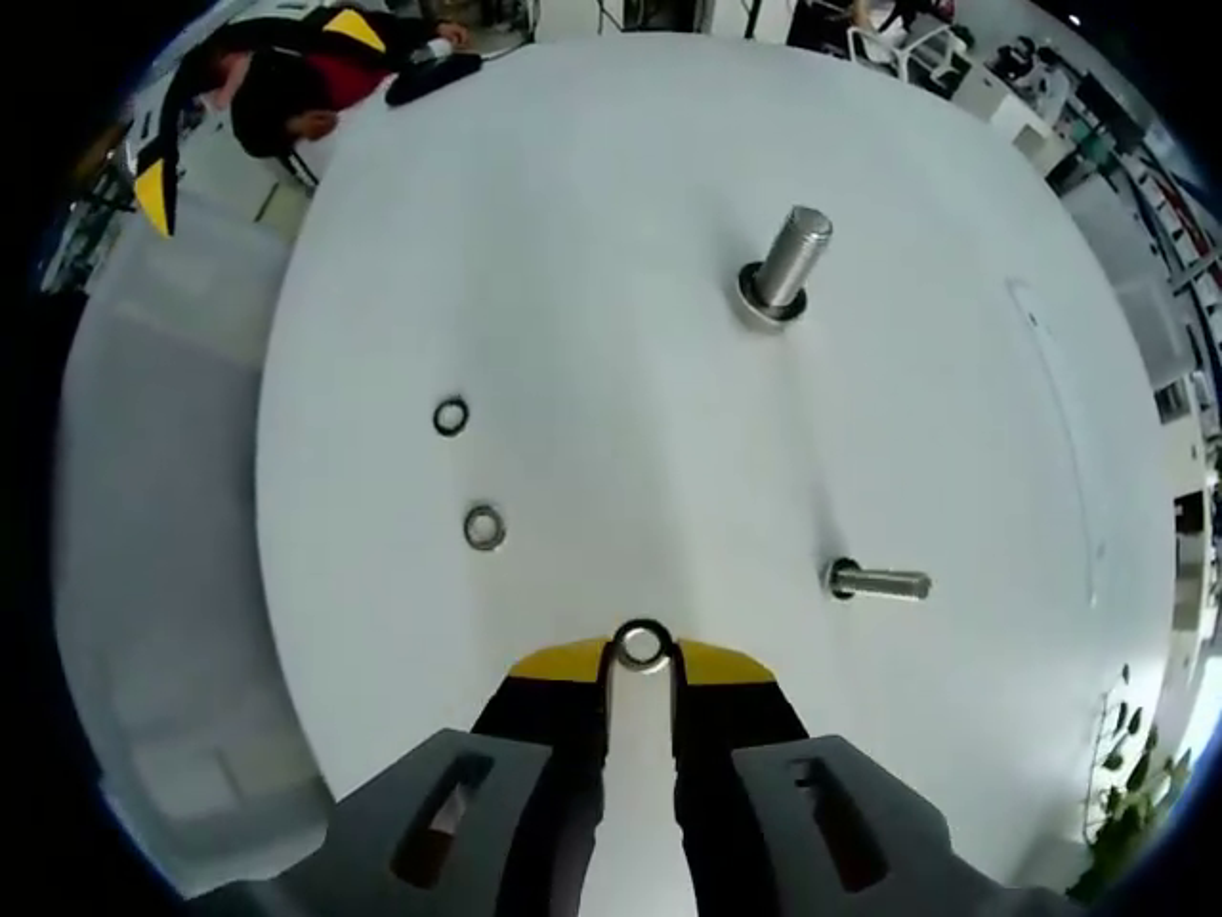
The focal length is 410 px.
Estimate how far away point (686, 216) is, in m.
0.196
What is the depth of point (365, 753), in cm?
13.5
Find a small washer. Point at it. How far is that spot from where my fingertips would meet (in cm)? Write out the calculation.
Where the fingertips would meet: pixel (637, 652), depth ≈ 12.5 cm
Small washer: pixel (485, 524), depth ≈ 16.1 cm
Forward = object depth - fingertip depth = 16.1 - 12.5 = 3.6 cm
Right of the fingertips ≈ -6.2 cm
Down from the fingertips ≈ -3.8 cm
Straight-line distance = √(forward² + right² + down²) = √(3.6² + (-6.2)² + (-3.8)²) = 8.1 cm
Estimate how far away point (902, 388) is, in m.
0.176
